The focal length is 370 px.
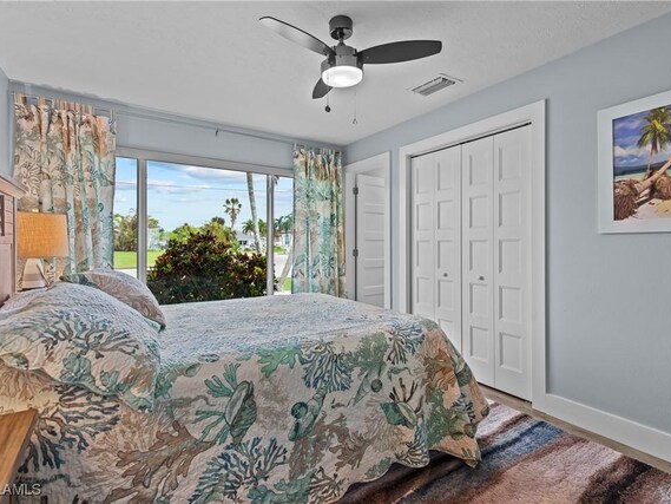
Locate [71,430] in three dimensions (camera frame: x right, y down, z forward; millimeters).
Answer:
(-821, 554, 1143)

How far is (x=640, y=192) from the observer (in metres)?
2.21

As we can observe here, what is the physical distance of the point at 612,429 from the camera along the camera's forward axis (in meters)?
2.33

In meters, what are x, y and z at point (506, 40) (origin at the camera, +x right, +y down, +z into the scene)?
(1.13, -1.39, 2.40)

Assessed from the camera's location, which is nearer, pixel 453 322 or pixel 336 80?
pixel 336 80

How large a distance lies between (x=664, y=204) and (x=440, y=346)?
5.09ft

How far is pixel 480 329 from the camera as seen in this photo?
10.9 ft

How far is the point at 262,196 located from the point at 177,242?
3.69 feet

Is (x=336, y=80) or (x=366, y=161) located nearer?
(x=336, y=80)

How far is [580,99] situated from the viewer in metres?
2.52

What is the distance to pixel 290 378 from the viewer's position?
155 cm

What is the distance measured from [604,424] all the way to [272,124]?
12.7 ft

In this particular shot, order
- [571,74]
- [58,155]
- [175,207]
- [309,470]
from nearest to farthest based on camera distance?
[309,470], [571,74], [58,155], [175,207]

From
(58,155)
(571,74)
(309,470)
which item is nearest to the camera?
(309,470)

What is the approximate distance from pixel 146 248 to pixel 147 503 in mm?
2910

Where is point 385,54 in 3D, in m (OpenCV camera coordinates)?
(0.28, -1.12, 2.08)

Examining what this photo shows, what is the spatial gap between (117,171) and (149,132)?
0.49 meters

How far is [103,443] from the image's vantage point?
118cm

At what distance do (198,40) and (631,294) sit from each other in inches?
125

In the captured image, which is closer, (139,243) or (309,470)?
(309,470)

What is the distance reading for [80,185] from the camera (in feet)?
10.6

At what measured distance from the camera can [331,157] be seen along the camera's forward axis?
4.76m

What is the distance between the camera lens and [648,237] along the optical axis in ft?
7.20
